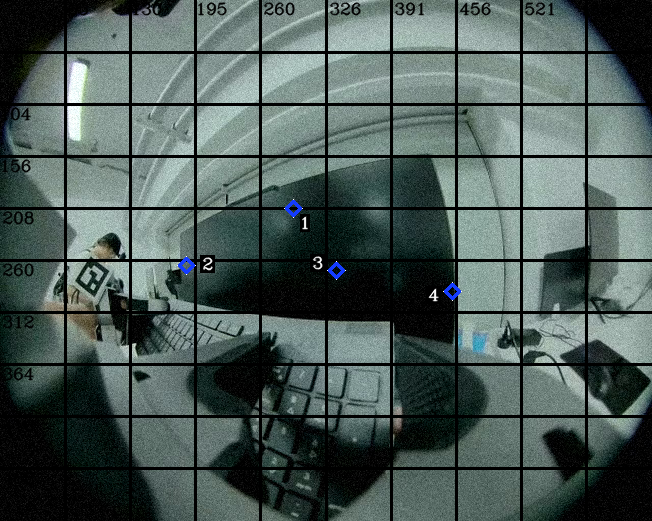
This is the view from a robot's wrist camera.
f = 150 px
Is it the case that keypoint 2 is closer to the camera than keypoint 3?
Nope.
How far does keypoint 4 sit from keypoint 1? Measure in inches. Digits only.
8.9
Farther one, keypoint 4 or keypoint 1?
keypoint 1
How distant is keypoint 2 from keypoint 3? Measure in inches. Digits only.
14.9
